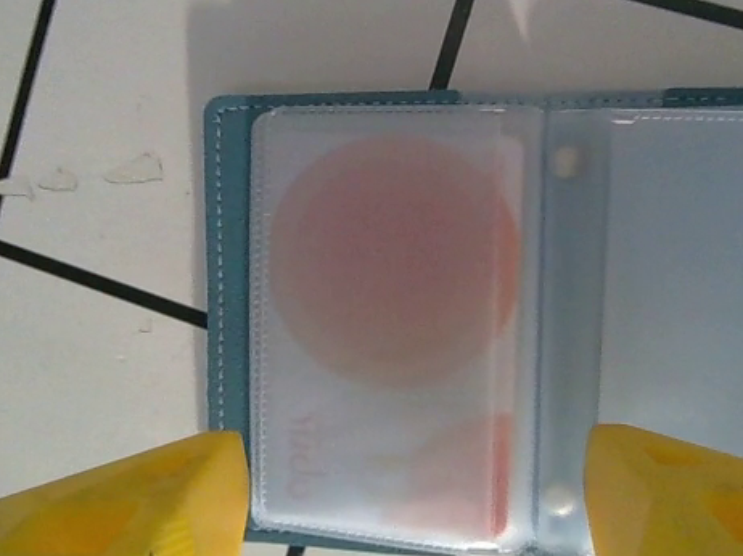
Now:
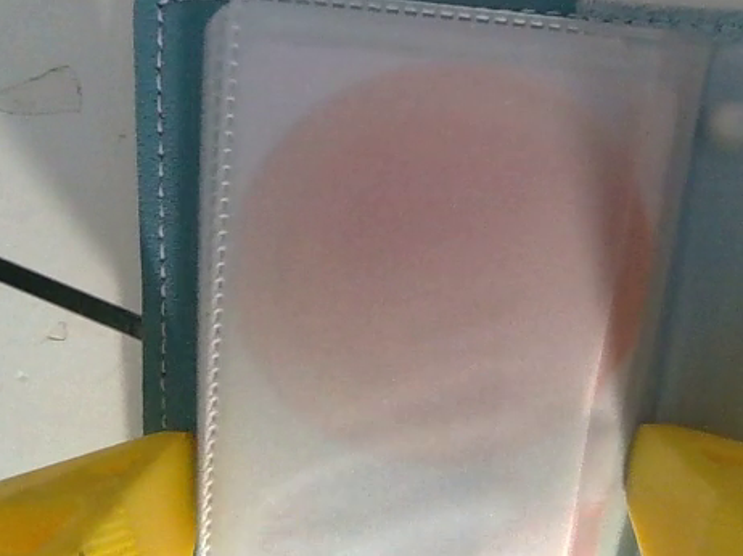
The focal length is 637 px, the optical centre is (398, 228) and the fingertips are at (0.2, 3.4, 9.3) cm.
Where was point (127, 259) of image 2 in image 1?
[192, 273]
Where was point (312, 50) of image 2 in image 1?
[306, 134]
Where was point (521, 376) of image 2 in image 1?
[445, 329]
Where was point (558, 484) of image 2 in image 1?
[478, 400]
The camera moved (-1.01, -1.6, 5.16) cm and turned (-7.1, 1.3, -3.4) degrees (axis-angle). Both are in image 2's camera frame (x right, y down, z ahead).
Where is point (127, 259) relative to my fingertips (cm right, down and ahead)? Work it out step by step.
In image 1: (192, 273)
Lens distortion: small
Corrected for the turn = (192, 273) rotated by (7.1, -1.3, 3.4) degrees = (176, 181)
Disparity in y = 181 - 259 = -78 px
Pixels from centre = 181 - 228 = -47 px
Depth = (focal length * move down - pixels from centre * move ahead) / disparity = (637 * (-1.6) - (-47) * 5.16) / (-78) = (-1019.2 - (-242.52)) / (-78) = -776.68 / (-78) = 10.0 cm
Right of the camera = (x - centre x) * depth / focal length = (127 - 398) * 10.0 / 637 = -4.3 cm
Down from the camera = (y - centre y) * depth / focal length = (259 - 228) * 10.0 / 637 = 0.5 cm
Offset = (right, down, depth) - fingertips = (-4.3, 0.5, 10.0) - (0.2, 3.4, 9.3) = (-4.5, -2.9, 0.7) cm
Would closing now pinch that exact spot? no
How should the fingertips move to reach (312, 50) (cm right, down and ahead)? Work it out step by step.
In image 1: (306, 134)
Lens distortion: small
Corrected for the turn = (306, 134) rotated by (7.1, -1.3, 3.4) degrees = (297, 45)
Disparity in x = 297 - 312 = -15 px
Pixels from centre = 297 - 398 = -101 px
Depth = (focal length * move right - pixels from centre * move ahead) / disparity = (637 * (-1.01) - (-101) * 5.16) / (-15) = (-643.37 - (-521.16)) / (-15) = -122.21 / (-15) = 8.1 cm
Right of the camera = (x - centre x) * depth / focal length = (312 - 398) * 8.1 / 637 = -1.1 cm
Down from the camera = (y - centre y) * depth / focal length = (50 - 228) * 8.1 / 637 = -2.3 cm
Offset = (right, down, depth) - fingertips = (-1.1, -2.3, 8.1) - (0.2, 3.4, 9.3) = (-1.3, -5.7, -1.2) cm
Would closing now pinch that exact spot? no
